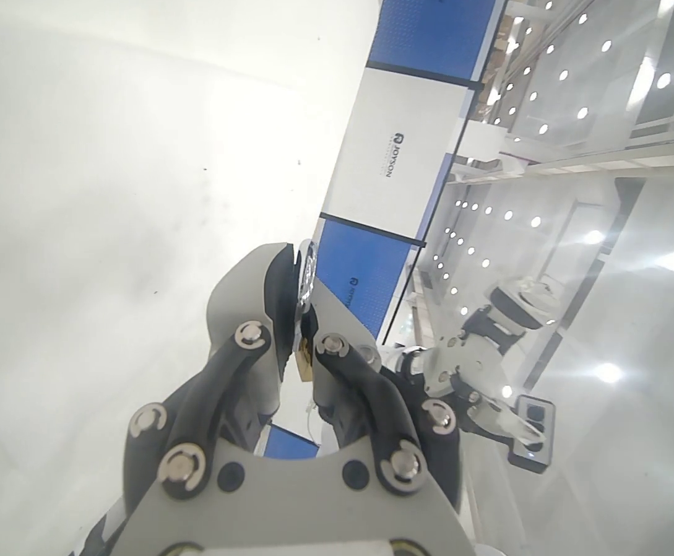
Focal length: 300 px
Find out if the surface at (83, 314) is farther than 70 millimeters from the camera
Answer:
Yes
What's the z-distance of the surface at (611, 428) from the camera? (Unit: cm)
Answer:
381.7 centimeters
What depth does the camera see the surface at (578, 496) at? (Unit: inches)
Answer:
152.9 inches
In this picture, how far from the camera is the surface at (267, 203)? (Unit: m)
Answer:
0.331 meters
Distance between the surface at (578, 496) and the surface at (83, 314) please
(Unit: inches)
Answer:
225.8 inches
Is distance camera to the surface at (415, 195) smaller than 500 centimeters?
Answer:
Yes
